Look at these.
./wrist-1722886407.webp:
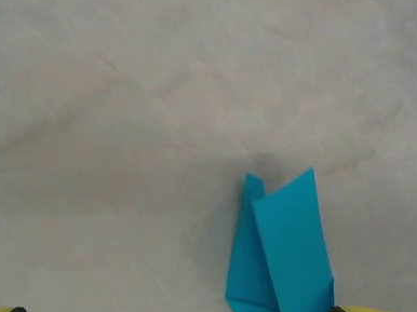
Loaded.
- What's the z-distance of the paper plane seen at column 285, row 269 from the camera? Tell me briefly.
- Estimated at 12 inches.
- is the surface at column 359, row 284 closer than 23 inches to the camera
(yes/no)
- Yes.
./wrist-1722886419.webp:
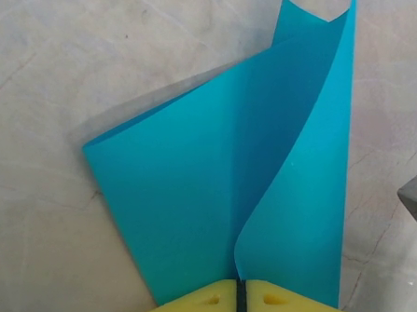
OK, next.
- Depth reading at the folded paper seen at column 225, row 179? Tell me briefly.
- The depth is 3 inches.
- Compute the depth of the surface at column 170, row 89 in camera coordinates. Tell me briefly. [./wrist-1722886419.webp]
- It's roughly 3 inches from the lens.
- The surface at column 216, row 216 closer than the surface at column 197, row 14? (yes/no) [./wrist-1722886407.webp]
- Yes.
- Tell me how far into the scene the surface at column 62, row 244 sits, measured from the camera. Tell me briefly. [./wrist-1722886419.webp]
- About 3 inches from the camera.
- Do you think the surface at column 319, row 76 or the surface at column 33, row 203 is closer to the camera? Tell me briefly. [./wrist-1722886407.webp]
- Should be the surface at column 33, row 203.
